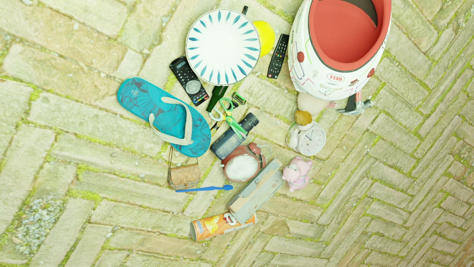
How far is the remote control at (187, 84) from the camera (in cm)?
86.4
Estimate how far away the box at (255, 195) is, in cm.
107.4
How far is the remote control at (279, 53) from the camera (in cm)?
94.5
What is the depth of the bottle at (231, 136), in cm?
97.5
